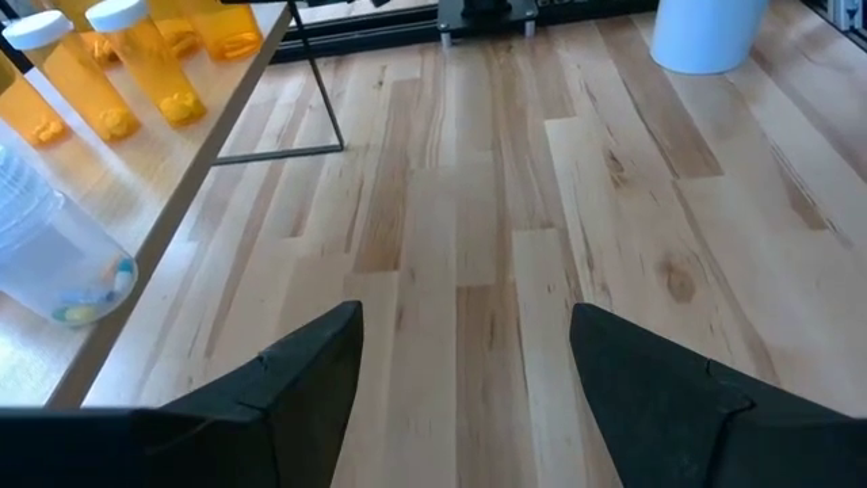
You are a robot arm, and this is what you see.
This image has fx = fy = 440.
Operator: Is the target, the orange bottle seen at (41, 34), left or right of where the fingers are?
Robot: Left
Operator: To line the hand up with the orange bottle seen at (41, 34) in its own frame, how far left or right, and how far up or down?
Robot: 7.7 inches left, then 3.1 inches up
